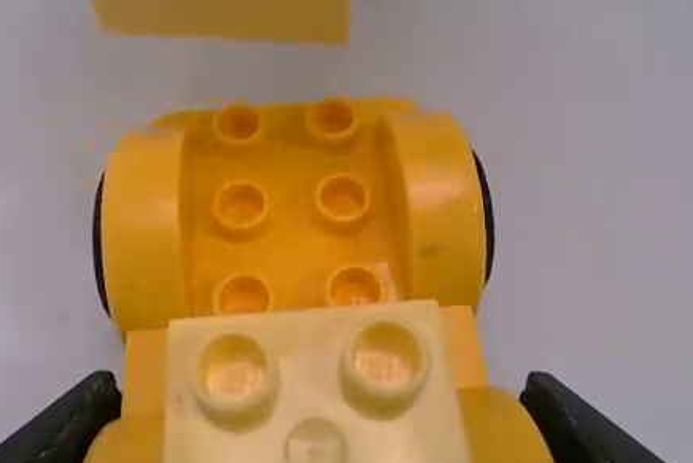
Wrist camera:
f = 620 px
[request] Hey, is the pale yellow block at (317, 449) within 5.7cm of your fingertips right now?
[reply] yes
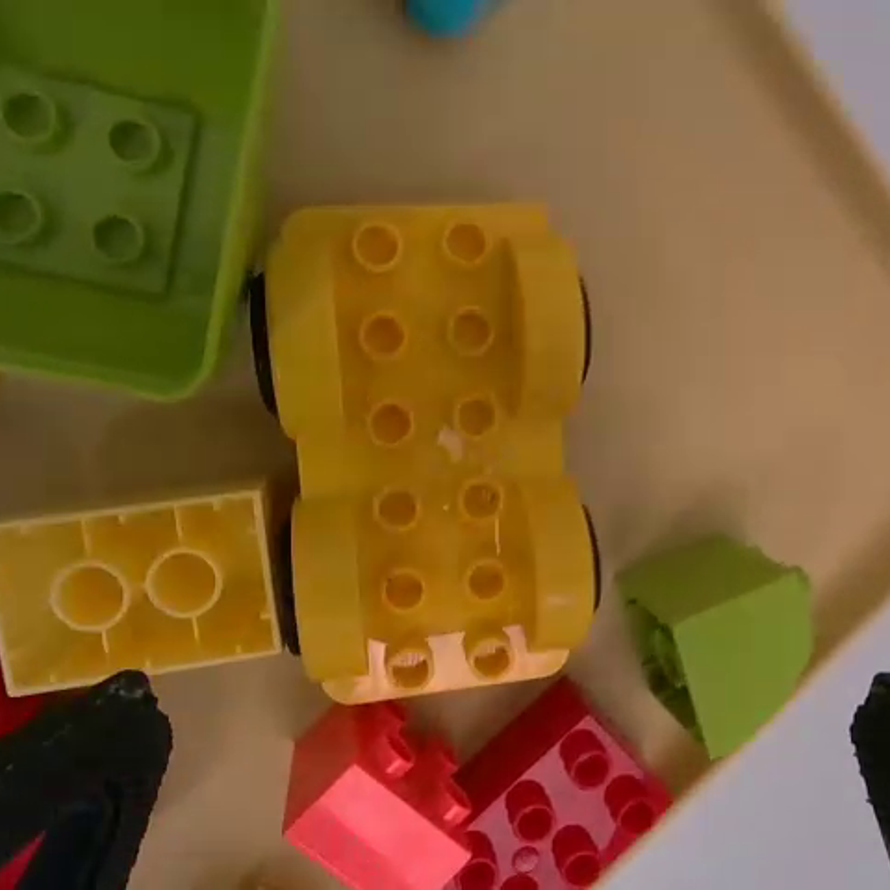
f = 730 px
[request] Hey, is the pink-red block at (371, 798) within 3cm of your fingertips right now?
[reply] no
